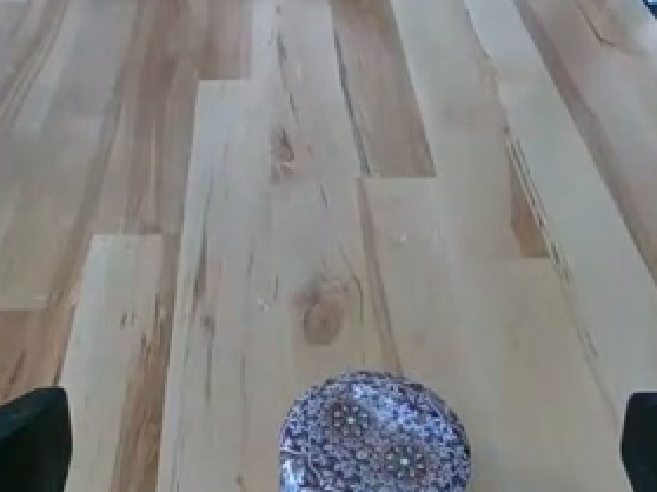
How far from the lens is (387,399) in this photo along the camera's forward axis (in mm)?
258

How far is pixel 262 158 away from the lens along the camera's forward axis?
16.92 inches

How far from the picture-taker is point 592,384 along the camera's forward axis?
0.318 m

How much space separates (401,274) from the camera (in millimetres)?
364

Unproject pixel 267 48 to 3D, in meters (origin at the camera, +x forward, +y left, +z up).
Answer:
(0.526, 0.043, 0.133)

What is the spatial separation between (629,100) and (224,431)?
344mm

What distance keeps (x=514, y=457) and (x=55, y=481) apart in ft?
0.738

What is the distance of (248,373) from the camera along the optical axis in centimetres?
31.5

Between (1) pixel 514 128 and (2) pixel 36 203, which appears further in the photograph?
(1) pixel 514 128

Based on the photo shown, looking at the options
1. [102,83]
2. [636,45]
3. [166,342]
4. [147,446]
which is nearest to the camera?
[147,446]

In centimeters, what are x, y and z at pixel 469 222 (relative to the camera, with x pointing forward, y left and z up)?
(39.5, -7.1, 1.1)

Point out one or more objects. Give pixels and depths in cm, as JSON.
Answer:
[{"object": "lilac round holder", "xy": [375, 464], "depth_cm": 23.9}]

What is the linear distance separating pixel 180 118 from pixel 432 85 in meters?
0.161

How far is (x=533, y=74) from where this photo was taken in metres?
0.513

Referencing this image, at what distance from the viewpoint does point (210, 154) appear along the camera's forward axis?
0.430 m

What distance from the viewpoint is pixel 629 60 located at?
1.751 ft

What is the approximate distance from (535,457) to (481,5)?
396 millimetres

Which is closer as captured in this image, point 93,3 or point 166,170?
point 166,170
